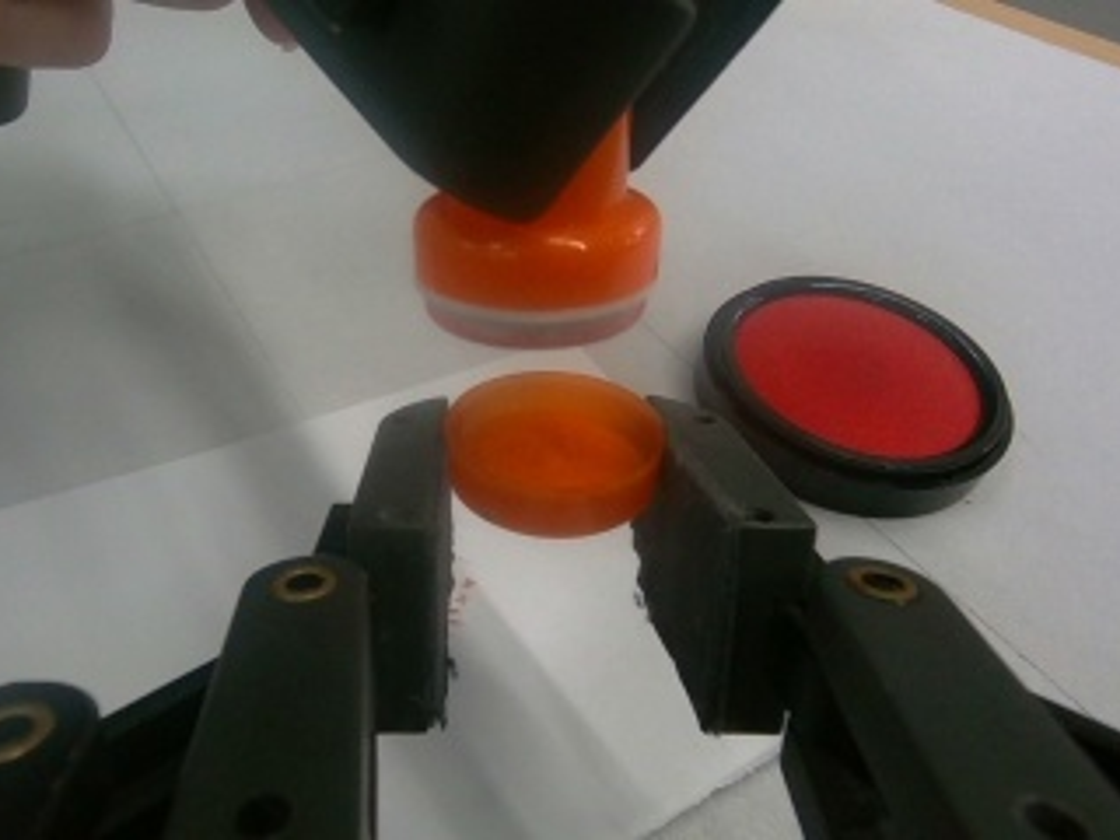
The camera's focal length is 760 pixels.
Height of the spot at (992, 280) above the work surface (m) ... 0.000
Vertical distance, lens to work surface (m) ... 0.131
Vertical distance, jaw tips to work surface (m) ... 0.043
